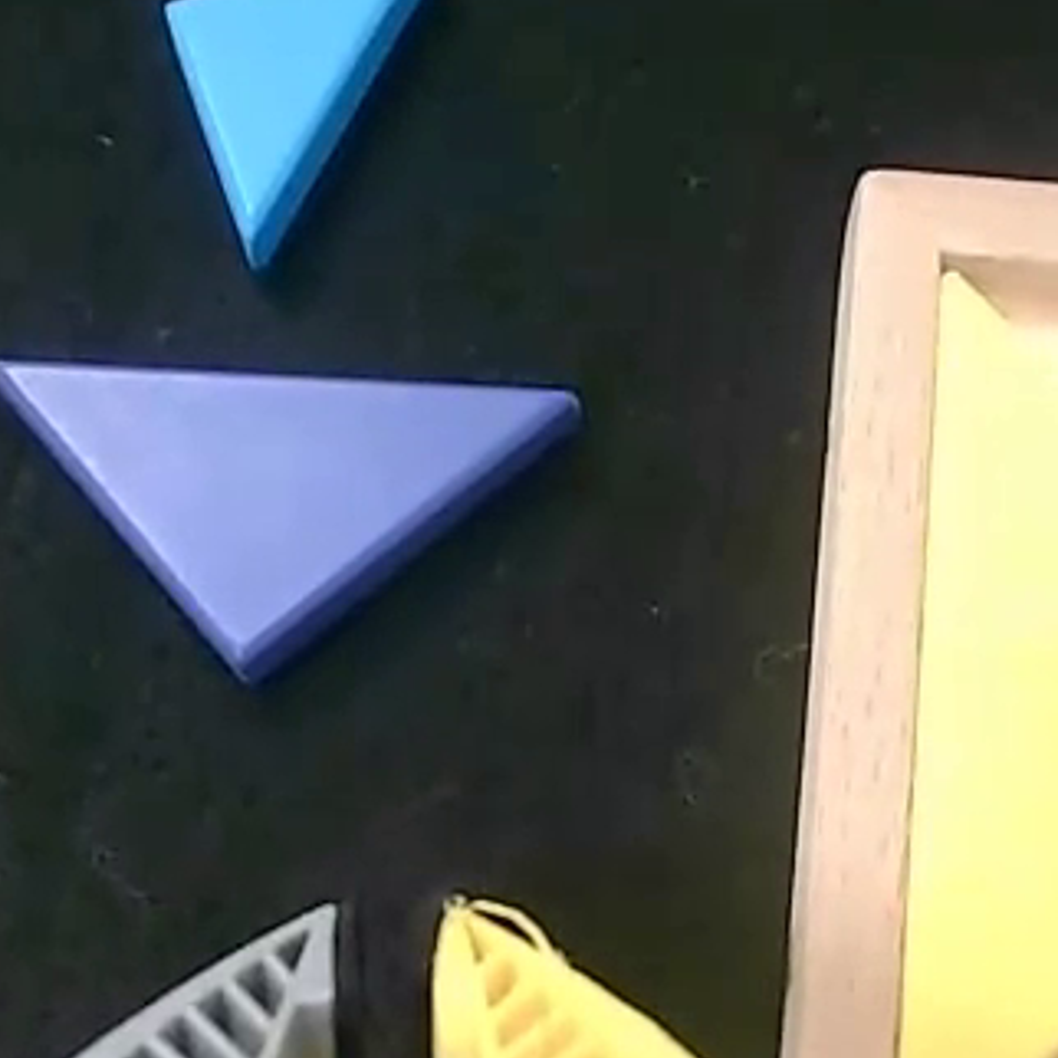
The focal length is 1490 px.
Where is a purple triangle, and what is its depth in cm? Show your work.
Location: (267, 494)
Edges: (270, 669), (284, 380)
Span in pixels = √((284 − 270)² + (669 − 380)²) = 289 px
Physical span ≈ 3.1 cm
Depth = focal length × physical span / span in pixels = 1490 × 3.1 / 289 = 16.0 cm
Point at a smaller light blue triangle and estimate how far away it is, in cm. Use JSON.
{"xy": [280, 50], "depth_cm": 17.4}
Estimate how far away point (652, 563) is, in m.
0.163
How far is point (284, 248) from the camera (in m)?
0.176
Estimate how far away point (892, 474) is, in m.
0.160
